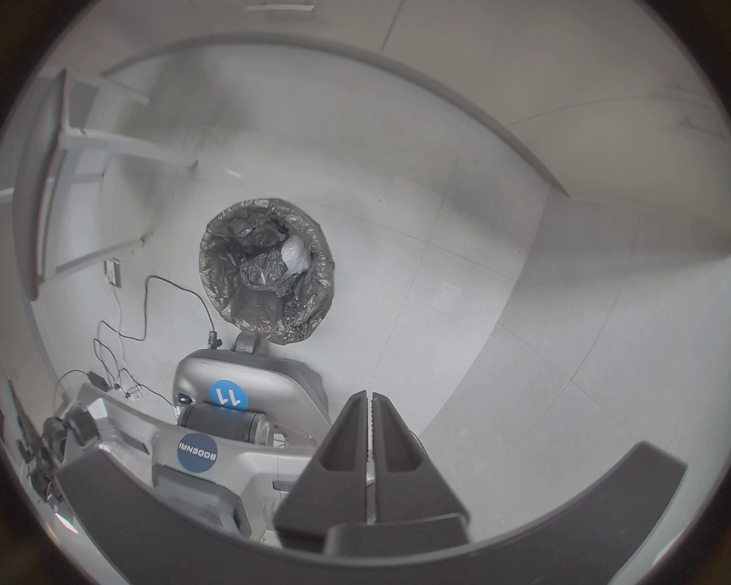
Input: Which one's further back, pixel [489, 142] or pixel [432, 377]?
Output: pixel [432, 377]
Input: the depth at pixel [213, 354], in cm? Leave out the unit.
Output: 41
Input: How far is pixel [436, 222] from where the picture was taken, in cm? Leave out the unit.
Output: 57
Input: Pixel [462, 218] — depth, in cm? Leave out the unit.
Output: 58
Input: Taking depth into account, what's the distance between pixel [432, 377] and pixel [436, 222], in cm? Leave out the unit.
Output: 65
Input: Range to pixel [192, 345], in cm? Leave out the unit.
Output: 58
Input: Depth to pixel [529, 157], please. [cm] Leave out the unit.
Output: 51
